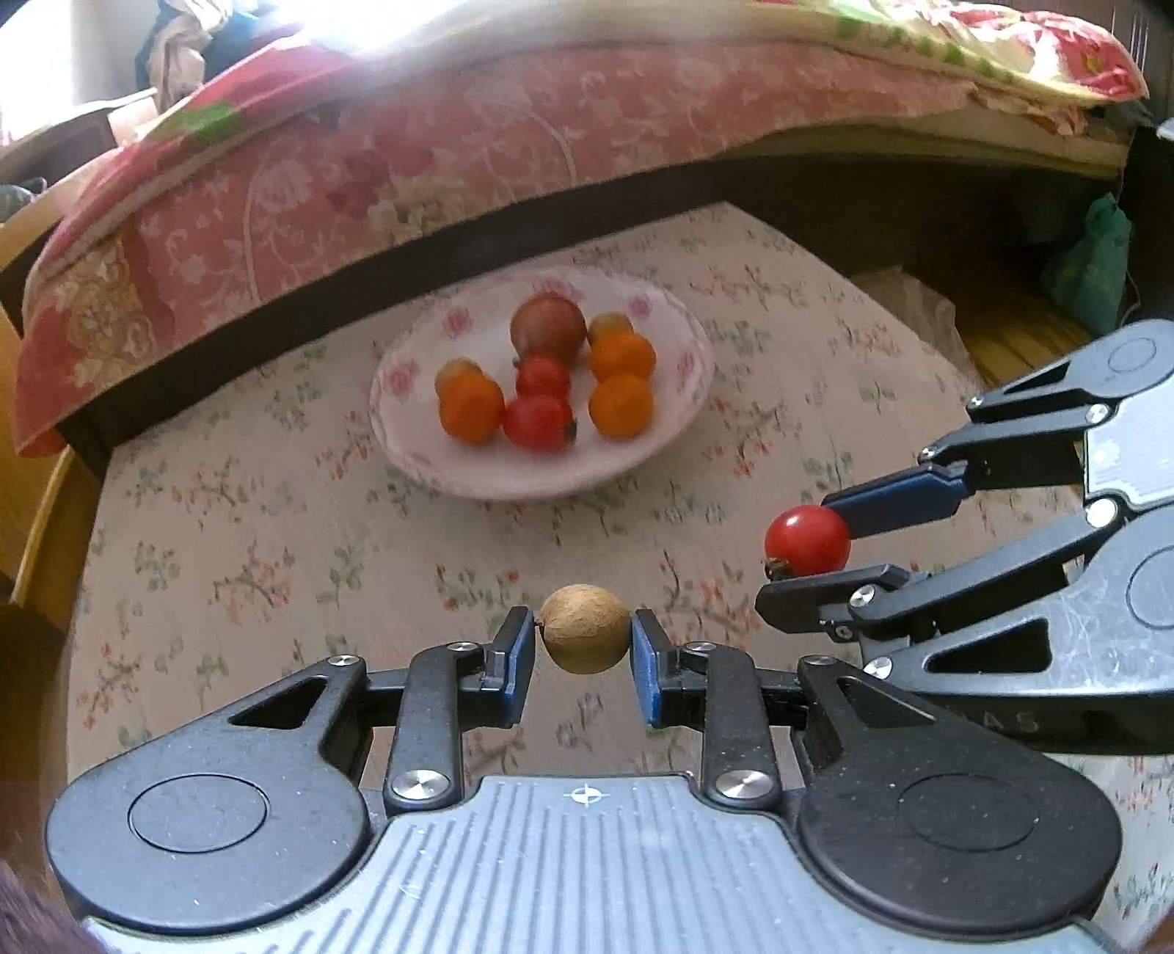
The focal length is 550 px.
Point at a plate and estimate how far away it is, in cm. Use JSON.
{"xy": [412, 456], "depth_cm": 25.3}
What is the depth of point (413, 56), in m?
0.265
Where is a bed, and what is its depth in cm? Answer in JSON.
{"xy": [367, 168], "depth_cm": 30.7}
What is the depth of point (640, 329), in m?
0.312
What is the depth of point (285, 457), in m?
0.301
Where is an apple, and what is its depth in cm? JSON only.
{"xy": [549, 325], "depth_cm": 28.8}
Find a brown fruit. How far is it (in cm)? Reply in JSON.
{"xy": [587, 627], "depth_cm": 14.7}
